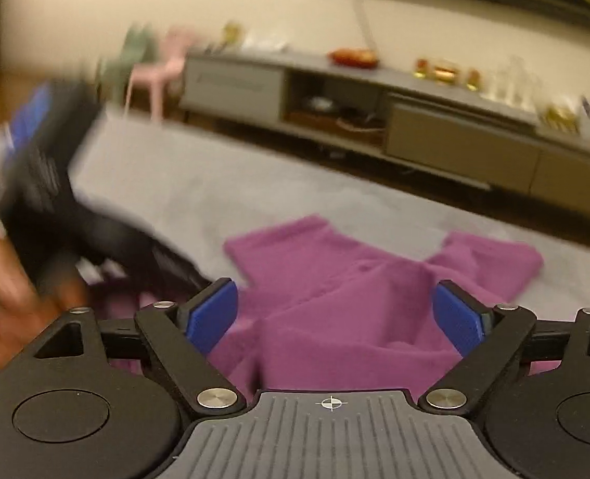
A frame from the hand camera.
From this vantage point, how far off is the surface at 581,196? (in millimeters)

The surface at 581,196 sits about 1107 millimeters away.

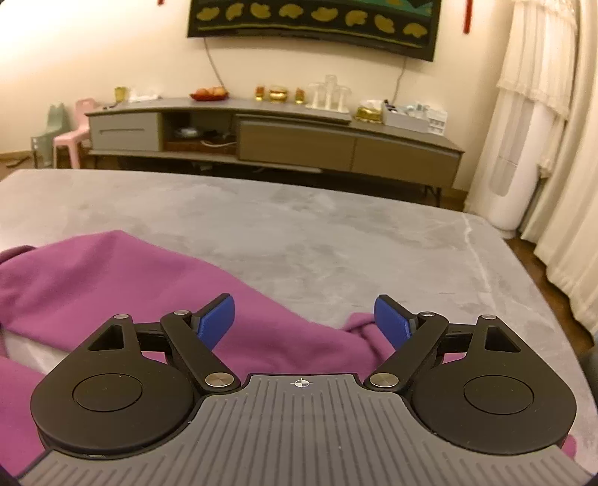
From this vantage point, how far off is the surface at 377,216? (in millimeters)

The surface at 377,216 sits about 440 millimeters away.

